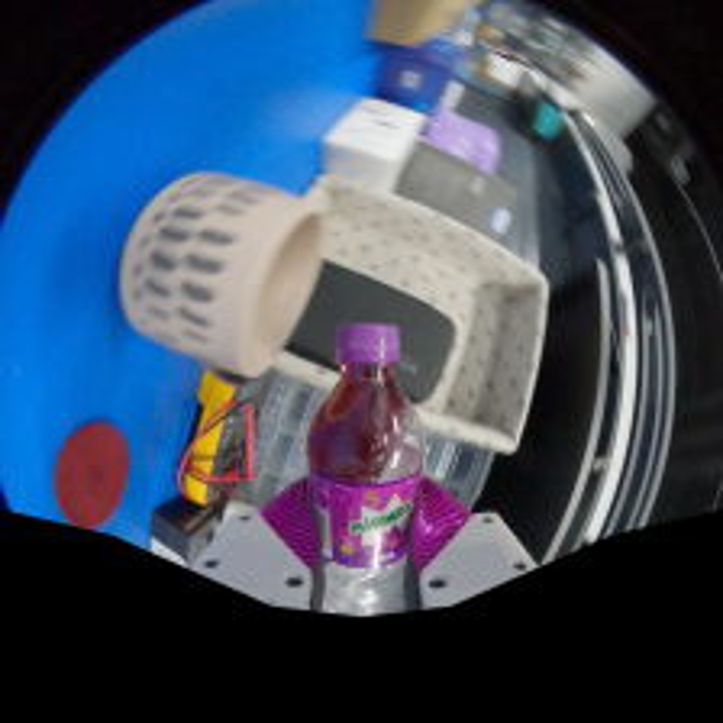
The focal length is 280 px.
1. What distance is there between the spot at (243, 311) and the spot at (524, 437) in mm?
Just about 459 millimeters.
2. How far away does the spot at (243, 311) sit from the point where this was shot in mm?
About 95 millimeters.
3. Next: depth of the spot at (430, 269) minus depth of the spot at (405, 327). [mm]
It's 100 millimeters deeper.
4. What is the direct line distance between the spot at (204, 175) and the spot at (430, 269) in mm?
Roughly 338 millimeters in a straight line.
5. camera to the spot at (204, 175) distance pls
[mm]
Around 104 millimeters.
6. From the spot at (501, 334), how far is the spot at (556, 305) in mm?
About 167 millimeters apart.
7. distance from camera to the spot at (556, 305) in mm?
Maybe 422 millimeters.
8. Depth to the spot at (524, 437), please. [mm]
That's 400 millimeters.
